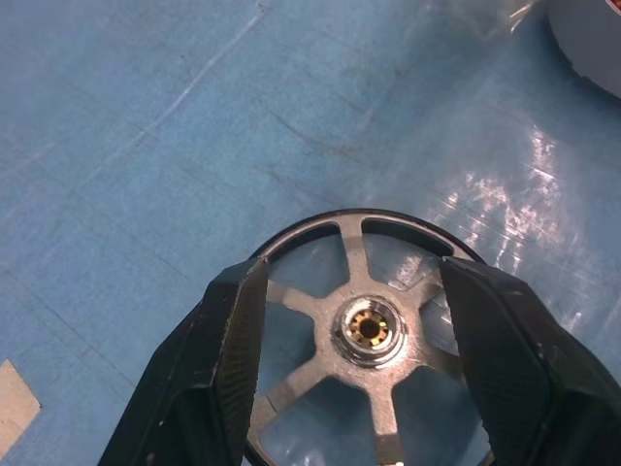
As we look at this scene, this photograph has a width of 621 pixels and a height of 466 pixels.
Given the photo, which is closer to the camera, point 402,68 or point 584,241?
point 584,241

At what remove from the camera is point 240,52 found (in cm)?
16.6

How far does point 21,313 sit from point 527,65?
221 mm

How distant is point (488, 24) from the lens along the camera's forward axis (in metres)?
0.153

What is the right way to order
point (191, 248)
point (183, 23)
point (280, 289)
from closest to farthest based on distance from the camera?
1. point (280, 289)
2. point (191, 248)
3. point (183, 23)

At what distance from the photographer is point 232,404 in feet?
0.226

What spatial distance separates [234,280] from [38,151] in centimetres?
14.5

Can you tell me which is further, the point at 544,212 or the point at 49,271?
the point at 49,271

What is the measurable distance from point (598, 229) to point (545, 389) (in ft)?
0.315

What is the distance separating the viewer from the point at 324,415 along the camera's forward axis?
0.121 metres

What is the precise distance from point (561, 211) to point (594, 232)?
0.043ft

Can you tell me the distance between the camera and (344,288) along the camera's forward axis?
0.110m

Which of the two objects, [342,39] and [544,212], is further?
[342,39]

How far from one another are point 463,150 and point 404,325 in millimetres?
74

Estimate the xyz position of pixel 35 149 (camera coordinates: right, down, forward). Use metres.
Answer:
(-0.123, -0.040, 0.169)

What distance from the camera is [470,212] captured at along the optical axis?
0.134 metres

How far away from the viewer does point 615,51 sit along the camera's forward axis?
11.7 centimetres

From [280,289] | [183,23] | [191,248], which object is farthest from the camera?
[183,23]

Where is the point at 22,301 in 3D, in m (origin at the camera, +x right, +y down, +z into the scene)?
(-0.114, 0.026, 0.150)

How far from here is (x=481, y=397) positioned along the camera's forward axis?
0.082 metres

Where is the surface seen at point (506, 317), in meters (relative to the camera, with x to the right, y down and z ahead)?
(0.037, 0.015, 0.070)

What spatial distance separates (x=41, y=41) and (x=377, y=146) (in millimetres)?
176

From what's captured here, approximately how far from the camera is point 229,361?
6.8 cm
